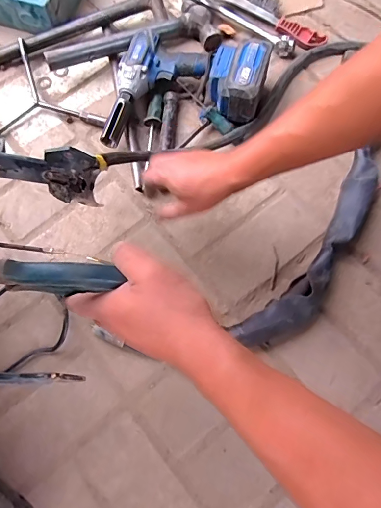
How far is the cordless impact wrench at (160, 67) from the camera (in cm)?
63.1
